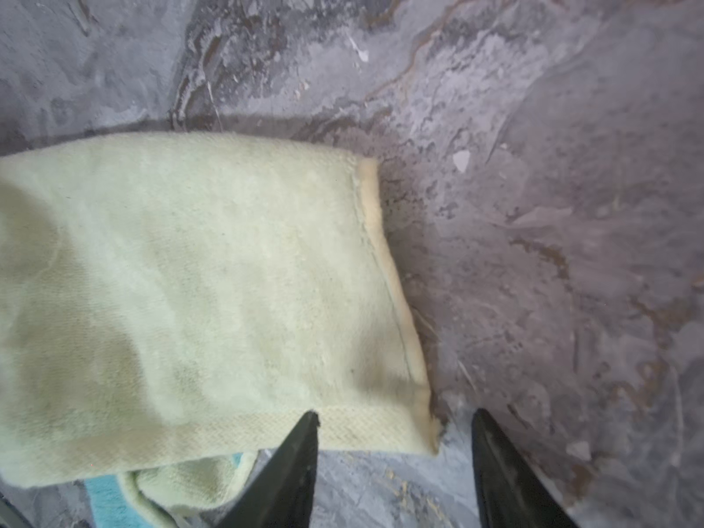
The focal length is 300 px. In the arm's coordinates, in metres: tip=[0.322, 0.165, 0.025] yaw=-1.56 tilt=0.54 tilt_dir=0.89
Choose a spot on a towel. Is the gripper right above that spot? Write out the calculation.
Towel: pixel (199, 303)
Going straight down, the gripper lands at: (403, 410)
Gap right in the picture: about -0.088 m
Gap up in the picture: about 0.029 m
Picture right, in the arm's axes = (cos(yaw), sin(yaw)) = (cos(-1.56), sin(-1.56)) = (0.011, -1.000)
Picture up, in the arm's axes = (-sin(yaw), cos(yaw)) = (1.000, 0.011)
Move = gap right * picture right + gap up * picture up = -0.088 * (0.011, -1.000) + 0.029 * (1.000, 0.011) = (0.028, 0.088) m
Goal = tip + move = (0.322, 0.165) + (0.028, 0.088) = (0.350, 0.253) m
Distance to move = sqrt(0.028^2 + 0.088^2) = 0.092 m
Lined up (within 0.02 m)? 0.092 >= 0.02, so no
